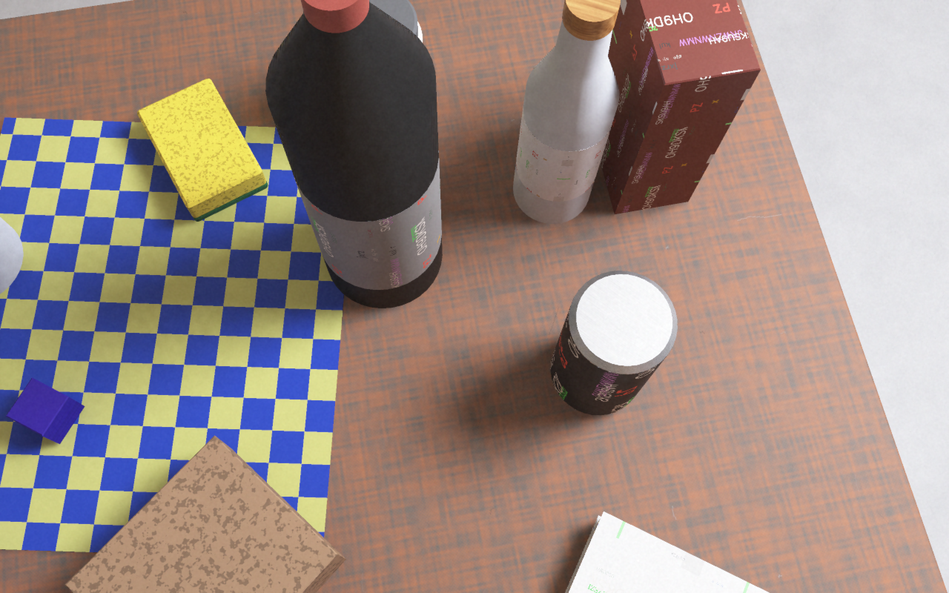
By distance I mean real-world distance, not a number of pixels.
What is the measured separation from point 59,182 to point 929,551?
688 millimetres

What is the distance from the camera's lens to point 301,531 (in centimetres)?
57.6

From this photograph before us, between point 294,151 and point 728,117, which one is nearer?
point 294,151

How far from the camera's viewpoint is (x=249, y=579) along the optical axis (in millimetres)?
565

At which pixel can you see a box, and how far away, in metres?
(212, 537), 0.573 metres

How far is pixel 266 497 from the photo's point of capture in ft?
1.910

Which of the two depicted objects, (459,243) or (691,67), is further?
(459,243)

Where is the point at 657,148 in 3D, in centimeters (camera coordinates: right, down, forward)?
(12.3, -9.9, 61.6)

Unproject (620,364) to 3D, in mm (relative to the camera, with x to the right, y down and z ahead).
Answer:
(87, 40, 543)

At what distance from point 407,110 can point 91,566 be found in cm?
34.7

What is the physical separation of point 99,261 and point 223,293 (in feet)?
0.321

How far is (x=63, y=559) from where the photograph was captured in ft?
2.022

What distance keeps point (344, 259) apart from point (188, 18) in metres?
0.305

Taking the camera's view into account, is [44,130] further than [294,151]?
Yes

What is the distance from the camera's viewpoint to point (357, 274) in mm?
618

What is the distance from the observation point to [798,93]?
144.8 cm

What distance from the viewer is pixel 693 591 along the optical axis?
59.4 cm

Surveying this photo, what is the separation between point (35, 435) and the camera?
642 mm
